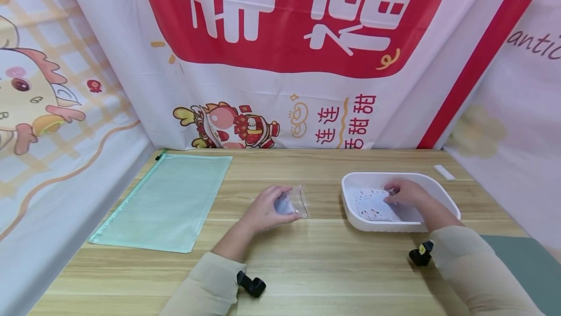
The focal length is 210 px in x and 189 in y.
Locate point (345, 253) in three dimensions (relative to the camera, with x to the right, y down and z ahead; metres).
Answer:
(0.129, 0.227, 0.449)

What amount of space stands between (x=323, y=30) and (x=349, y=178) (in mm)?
416

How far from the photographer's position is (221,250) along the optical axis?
15.27 inches

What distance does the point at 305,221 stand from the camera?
51.0 cm

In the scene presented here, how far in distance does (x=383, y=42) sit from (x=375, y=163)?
379 mm

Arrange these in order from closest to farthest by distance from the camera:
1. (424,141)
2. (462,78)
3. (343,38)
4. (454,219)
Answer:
1. (454,219)
2. (343,38)
3. (462,78)
4. (424,141)

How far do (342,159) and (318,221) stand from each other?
27.7 cm

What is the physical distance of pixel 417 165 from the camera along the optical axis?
2.187ft

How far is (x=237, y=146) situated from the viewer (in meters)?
0.752

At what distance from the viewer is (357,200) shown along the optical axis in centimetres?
56.5

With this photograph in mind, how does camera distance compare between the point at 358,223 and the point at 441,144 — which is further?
the point at 441,144

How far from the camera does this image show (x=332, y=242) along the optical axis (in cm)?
47.0

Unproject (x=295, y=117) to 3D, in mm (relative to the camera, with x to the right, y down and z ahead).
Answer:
(33, -145, 685)

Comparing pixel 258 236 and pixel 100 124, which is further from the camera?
pixel 100 124

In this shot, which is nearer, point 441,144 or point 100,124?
point 100,124

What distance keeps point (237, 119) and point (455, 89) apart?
66.0 centimetres

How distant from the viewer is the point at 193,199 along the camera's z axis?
22.33 inches

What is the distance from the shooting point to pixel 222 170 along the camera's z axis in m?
0.645

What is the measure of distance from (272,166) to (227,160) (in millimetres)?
146

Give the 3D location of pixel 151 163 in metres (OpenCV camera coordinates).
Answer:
(-0.422, 0.022, 0.668)

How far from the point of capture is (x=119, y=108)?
598mm

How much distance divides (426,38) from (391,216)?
1.615 feet

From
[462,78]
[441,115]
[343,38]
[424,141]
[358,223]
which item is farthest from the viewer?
[424,141]
